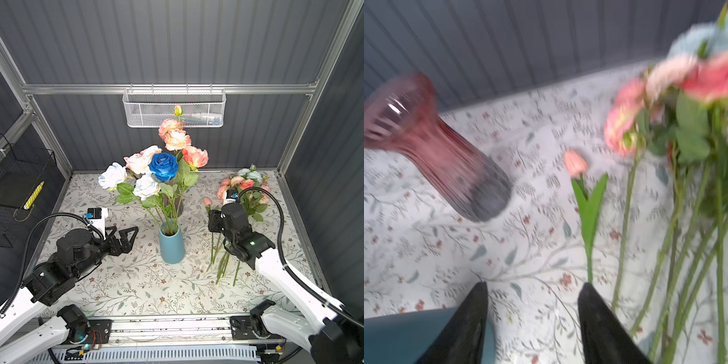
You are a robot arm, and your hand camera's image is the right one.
| the tulip at (576, 162) ahead of fingertips along the tool axis | 241mm |
| sideways move to the tulip at (576, 162) | 73mm to the right |
